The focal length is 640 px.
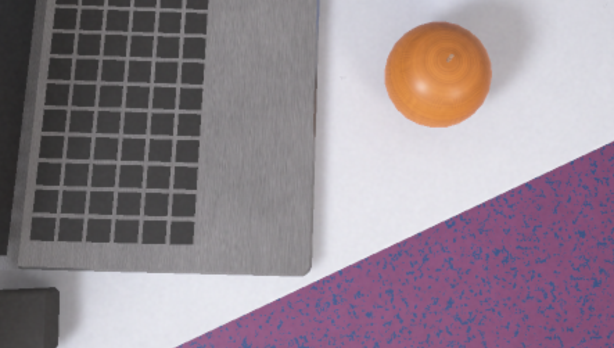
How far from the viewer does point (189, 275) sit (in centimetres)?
45.3

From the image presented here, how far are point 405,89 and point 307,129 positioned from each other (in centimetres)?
7.9

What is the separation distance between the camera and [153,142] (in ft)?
1.482

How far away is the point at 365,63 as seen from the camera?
47.3 centimetres

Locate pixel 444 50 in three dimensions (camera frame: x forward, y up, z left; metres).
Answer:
(0.405, 0.080, -0.089)

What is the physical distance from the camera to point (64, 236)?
1.454 feet

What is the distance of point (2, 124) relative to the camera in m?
0.431

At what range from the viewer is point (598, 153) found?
1.291 m

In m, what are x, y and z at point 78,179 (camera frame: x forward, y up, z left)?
(0.448, -0.003, 0.159)

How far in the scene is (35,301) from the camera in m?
0.430

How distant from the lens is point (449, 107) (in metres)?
0.412

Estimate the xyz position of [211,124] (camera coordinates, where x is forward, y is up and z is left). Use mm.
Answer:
(455, 36, 68)

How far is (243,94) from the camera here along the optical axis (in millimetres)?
457
